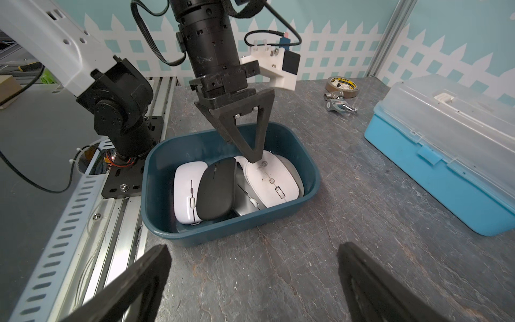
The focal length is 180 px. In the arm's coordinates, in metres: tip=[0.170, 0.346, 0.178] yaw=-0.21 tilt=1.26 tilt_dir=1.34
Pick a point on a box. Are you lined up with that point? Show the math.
Box: at (222, 231)
Spot straight below the gripper: (245, 311)
Offset right in the image ≈ -0.032 m
Offset up in the image ≈ 0.068 m
Image right, in the arm's axes = (cos(yaw), sin(yaw)) = (cos(-0.21), sin(-0.21)) = (0.978, -0.208)
Image up, in the arm's axes = (-sin(yaw), cos(yaw)) = (0.208, 0.978)
Move = offset right × image right + offset up × image up = -0.032 × (0.978, -0.208) + 0.068 × (0.208, 0.978) = (-0.017, 0.073) m
Goal = tip + move = (0.170, 0.346) + (-0.017, 0.073) = (0.153, 0.419) m
Length of the move = √((-0.017)² + 0.073²) = 0.075 m
Lined up (within 0.02 m)? 0.075 ≥ 0.02, so no
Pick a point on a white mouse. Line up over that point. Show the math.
White mouse: at (267, 178)
Spot straight below the gripper: (245, 311)
Offset right in the image ≈ 0.025 m
Offset up in the image ≈ 0.134 m
Image right, in the arm's axes = (cos(yaw), sin(yaw)) = (cos(-0.21), sin(-0.21)) = (0.978, -0.208)
Image up, in the arm's axes = (-sin(yaw), cos(yaw)) = (0.208, 0.978)
Move = offset right × image right + offset up × image up = 0.025 × (0.978, -0.208) + 0.134 × (0.208, 0.978) = (0.052, 0.126) m
Goal = tip + move = (0.170, 0.346) + (0.052, 0.126) = (0.222, 0.472) m
Length of the move = √(0.052² + 0.126²) = 0.136 m
Lined up before moving (within 0.02 m)? 0.136 ≥ 0.02, so no
